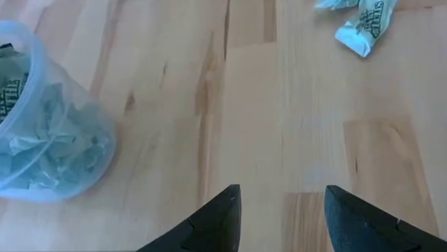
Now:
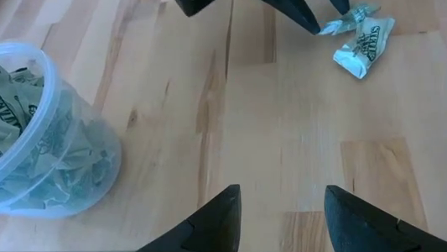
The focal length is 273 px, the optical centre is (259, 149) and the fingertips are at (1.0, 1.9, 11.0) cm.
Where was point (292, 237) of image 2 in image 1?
[294, 218]
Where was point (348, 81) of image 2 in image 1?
[351, 60]
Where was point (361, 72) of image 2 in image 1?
[365, 50]
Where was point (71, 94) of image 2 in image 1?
[61, 77]
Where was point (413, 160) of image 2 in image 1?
[418, 139]
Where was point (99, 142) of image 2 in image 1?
[91, 127]
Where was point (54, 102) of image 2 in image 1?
[40, 85]
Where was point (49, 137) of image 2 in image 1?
[35, 120]
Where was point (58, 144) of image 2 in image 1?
[45, 129]
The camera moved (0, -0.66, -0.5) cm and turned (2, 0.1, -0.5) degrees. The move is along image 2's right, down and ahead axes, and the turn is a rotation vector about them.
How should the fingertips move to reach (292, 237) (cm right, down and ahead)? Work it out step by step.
Match in image 1: (294, 218)
Lens distortion: small
Corrected for the turn = (294, 218) rotated by (-2, -0.1, 0.5) degrees = (293, 229)
Parallax in y = 229 - 237 = -8 px, too small to triangulate
Estimated depth: about 16.9 cm
Right of the camera = (x - centre x) * depth / focal length = (292 - 259) * 16.9 / 273 = 2.0 cm
Down from the camera = (y - centre y) * depth / focal length = (237 - 149) * 16.9 / 273 = 5.4 cm
From the fingertips = (right, down, depth) - fingertips = (2.0, 5.4, 16.9) - (1.0, 1.9, 11.0) = (1.0, 3.5, 5.9) cm
If I closed now, would that point be between the fingertips? no
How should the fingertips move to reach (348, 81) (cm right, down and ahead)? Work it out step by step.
Match in image 1: (351, 60)
Lens distortion: small
Corrected for the turn = (351, 60) rotated by (-2, -0.1, 0.5) degrees = (350, 71)
Parallax in y = 71 - 81 = -10 px
Pixels from centre = 71 - 149 = -78 px
Depth = (focal length * move down - pixels from centre * move ahead) / parallax = (273 * (-0.66) - (-78) * (-0.5)) / (-10) = (-180.18 - 39) / (-10) = -219.18 / (-10) = 21.9 cm
Right of the camera = (x - centre x) * depth / focal length = (348 - 259) * 21.9 / 273 = 7.1 cm
Down from the camera = (y - centre y) * depth / focal length = (81 - 149) * 21.9 / 273 = -5.5 cm
From the fingertips = (right, down, depth) - fingertips = (7.1, -5.5, 21.9) - (1.0, 1.9, 11.0) = (6.1, -7.4, 10.9) cm
If I closed now, would that point be between the fingertips? no
